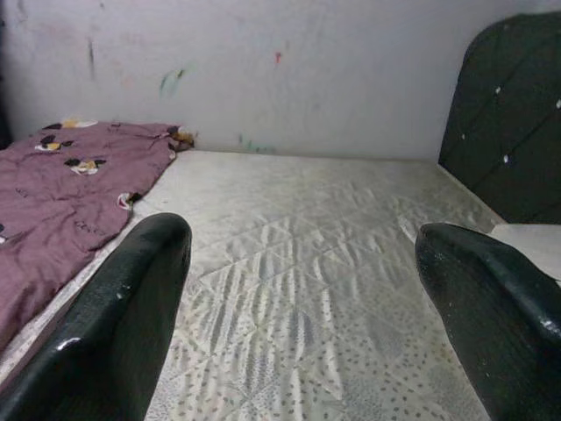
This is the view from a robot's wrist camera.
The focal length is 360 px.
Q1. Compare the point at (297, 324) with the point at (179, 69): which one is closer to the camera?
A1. the point at (297, 324)

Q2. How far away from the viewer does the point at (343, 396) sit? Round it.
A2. 52cm

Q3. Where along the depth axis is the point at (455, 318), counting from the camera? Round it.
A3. 8cm

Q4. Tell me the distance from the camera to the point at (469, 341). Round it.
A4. 8cm

